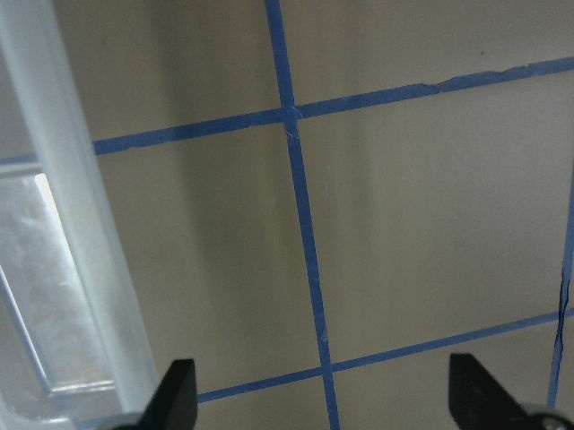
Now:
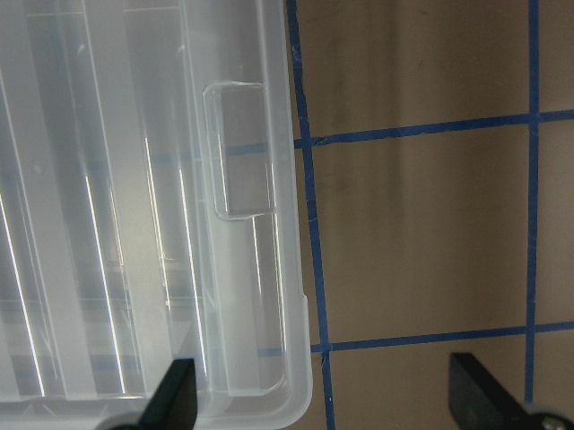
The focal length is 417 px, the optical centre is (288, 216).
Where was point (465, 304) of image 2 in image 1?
[241, 355]
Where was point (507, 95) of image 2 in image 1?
[245, 83]
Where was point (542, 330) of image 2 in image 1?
[342, 369]
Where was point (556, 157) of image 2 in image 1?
[328, 164]
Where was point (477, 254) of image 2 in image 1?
[245, 297]
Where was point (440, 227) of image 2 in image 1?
[188, 270]
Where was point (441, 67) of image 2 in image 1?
[136, 47]
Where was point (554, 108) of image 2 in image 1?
[316, 98]
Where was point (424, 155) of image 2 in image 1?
[141, 179]
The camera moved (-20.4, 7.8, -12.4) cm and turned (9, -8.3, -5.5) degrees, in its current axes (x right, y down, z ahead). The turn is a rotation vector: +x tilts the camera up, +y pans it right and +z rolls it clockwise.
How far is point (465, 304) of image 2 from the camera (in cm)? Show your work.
In image 1: (241, 355)
Lens distortion: small
With the camera's turn undone = (241, 355) rotated by (-9, 8.3, 5.5) degrees = (283, 428)
Disparity in x = 283 - 465 = -182 px
Pixels from centre = 283 - 288 = -5 px
Depth = (focal length × move right - pixels from centre × move ahead) / disparity = (417 × (-20.4) - (-5) × (-12.4)) / (-182) = (-8506.8 - 62) / (-182) = -8568.8 / (-182) = 47.1 cm
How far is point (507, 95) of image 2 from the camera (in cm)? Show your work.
In image 1: (245, 83)
Lens distortion: small
With the camera's turn undone = (245, 83) rotated by (-9, 8.3, 5.5) degrees = (315, 152)
Disparity in x = 315 - 507 = -192 px
Pixels from centre = 315 - 288 = 27 px
Depth = (focal length × move right - pixels from centre × move ahead) / disparity = (417 × (-20.4) - 27 × (-12.4)) / (-192) = (-8506.8 - (-334.8)) / (-192) = -8172 / (-192) = 42.6 cm
